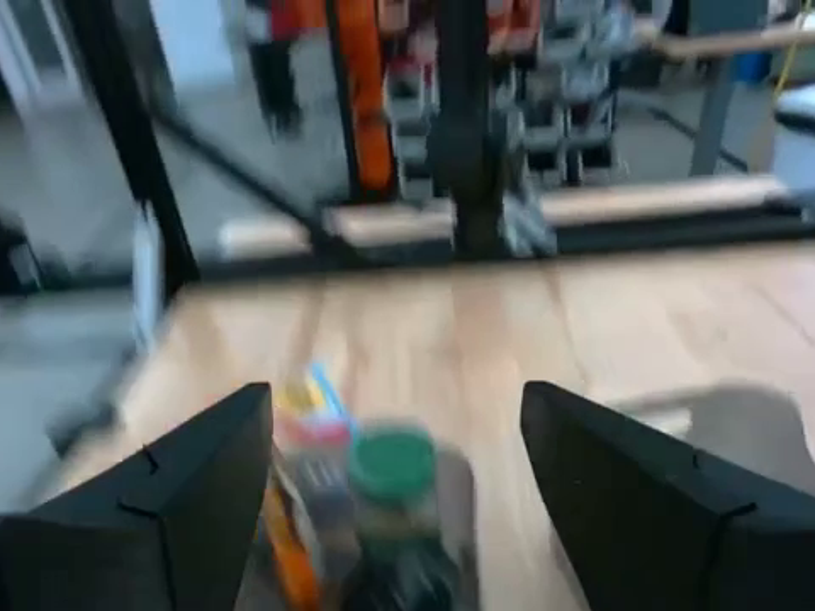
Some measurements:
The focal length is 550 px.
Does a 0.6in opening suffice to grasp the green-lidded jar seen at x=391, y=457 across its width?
no

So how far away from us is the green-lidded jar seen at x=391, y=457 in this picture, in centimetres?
26cm or so.

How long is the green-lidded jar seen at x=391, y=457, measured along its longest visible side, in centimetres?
Around 6cm long.

